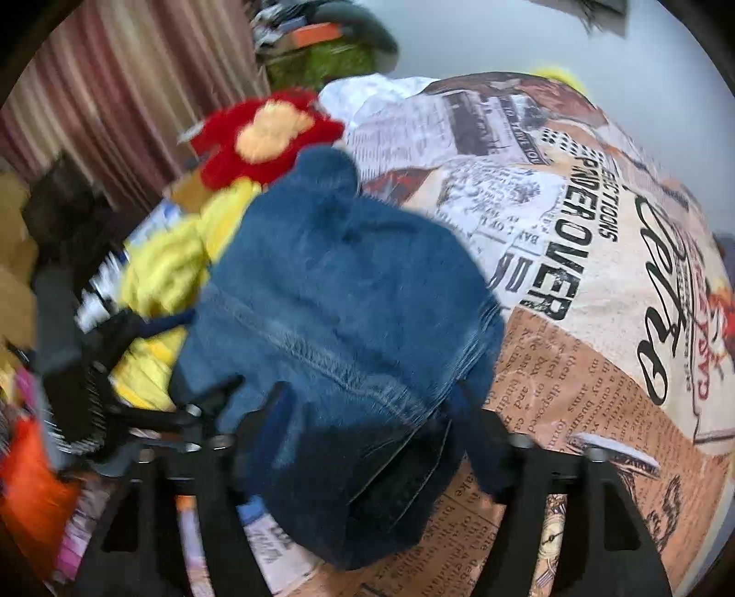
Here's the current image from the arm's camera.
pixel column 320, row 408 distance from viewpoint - 6.3 inches.
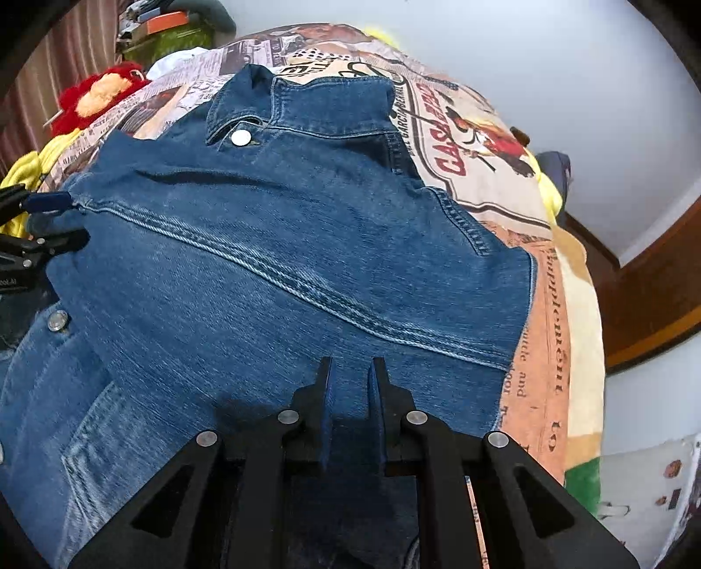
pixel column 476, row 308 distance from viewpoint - 5.8 inches.
